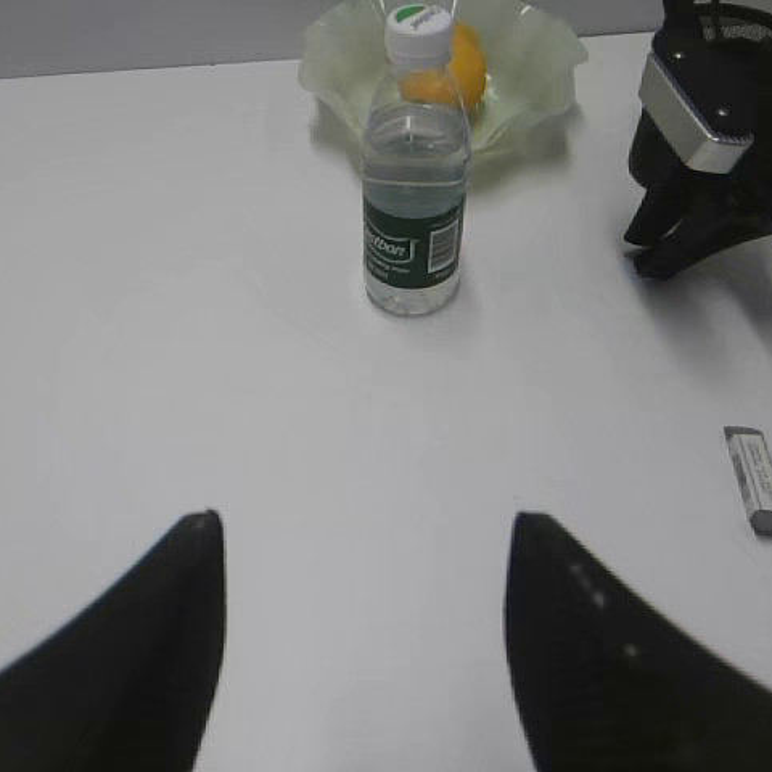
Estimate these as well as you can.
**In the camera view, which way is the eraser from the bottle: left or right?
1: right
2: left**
1: right

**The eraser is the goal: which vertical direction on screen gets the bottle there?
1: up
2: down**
2: down

